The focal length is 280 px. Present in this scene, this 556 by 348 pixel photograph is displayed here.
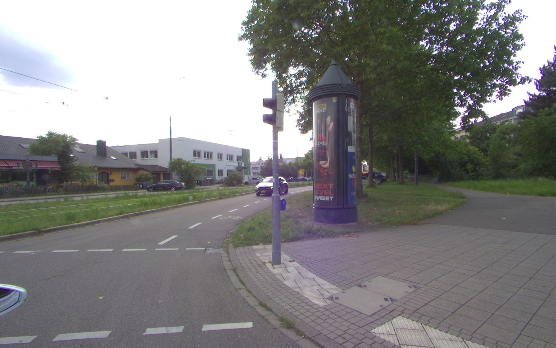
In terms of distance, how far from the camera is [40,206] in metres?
15.4

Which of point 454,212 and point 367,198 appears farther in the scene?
point 367,198

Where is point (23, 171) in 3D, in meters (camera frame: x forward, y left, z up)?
(34.70, 31.16, 0.92)

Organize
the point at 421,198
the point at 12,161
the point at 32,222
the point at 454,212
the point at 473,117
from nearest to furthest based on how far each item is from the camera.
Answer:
the point at 32,222 → the point at 454,212 → the point at 473,117 → the point at 421,198 → the point at 12,161

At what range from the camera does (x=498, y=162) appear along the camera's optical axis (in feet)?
101

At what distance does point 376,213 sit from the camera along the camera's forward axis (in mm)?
11524

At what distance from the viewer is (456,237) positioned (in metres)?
7.43

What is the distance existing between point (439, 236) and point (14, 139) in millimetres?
51465

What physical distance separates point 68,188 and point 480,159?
5055 cm

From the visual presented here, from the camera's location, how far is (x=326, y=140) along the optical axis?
9361 millimetres

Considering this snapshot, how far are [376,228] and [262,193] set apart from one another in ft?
44.2

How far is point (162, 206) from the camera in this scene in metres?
13.4

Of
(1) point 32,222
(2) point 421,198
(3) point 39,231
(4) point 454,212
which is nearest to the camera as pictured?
(3) point 39,231

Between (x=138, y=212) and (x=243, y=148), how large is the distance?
68.8 m

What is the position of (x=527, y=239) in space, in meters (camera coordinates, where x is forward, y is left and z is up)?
(6.97, -6.10, -1.41)

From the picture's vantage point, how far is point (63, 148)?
34015mm

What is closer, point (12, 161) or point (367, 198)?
point (367, 198)

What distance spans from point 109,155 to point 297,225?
49.2 m

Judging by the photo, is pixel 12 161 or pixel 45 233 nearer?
pixel 45 233

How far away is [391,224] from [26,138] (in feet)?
169

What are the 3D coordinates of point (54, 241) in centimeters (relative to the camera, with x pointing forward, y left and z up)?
(684, 537, -143)

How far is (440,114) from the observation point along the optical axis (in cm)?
1280

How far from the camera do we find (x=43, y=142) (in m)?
34.5
